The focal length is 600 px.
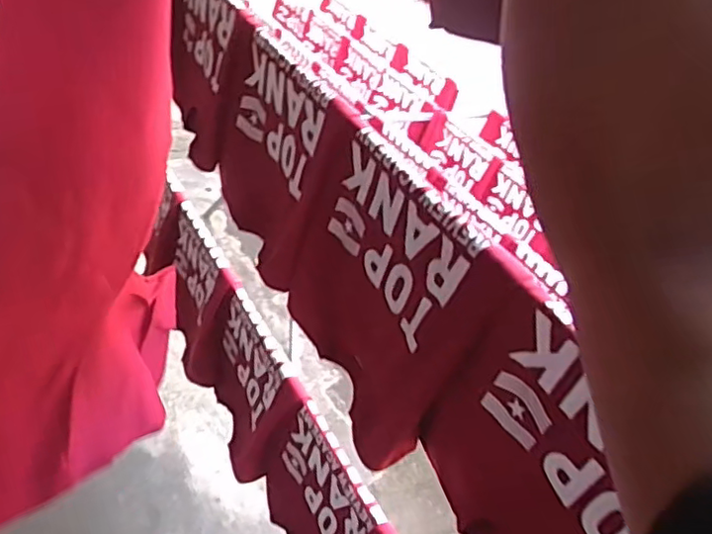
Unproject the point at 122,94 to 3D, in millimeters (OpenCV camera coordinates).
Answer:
(-112, -83, 272)

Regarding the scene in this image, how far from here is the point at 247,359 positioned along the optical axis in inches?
49.57

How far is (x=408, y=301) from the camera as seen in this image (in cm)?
74.8

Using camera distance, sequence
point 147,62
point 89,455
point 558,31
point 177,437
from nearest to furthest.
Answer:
point 558,31, point 147,62, point 89,455, point 177,437

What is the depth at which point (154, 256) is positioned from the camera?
1.599m

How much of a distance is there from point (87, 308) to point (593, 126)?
308mm

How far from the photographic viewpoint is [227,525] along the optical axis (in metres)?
1.609

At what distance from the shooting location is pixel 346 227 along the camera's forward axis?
83.8 cm

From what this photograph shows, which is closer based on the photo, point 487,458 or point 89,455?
point 89,455

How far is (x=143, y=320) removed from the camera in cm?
51.2

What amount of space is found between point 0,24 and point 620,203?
250 mm

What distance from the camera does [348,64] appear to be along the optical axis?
2.575 metres

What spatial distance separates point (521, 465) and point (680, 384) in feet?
1.554

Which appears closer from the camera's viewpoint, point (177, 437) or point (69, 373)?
point (69, 373)

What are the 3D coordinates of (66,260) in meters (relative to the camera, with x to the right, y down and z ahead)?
(-0.169, -0.004, 0.328)

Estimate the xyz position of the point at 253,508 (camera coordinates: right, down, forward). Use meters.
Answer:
(-0.291, 0.670, 1.648)

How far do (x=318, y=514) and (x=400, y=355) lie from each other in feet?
1.669

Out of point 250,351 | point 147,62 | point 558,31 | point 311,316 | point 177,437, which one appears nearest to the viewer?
point 558,31

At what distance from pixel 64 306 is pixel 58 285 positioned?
25 mm

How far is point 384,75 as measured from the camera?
8.141 ft

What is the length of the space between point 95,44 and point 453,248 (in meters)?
0.476

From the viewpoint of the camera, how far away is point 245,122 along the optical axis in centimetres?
100.6

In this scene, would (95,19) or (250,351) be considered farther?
(250,351)
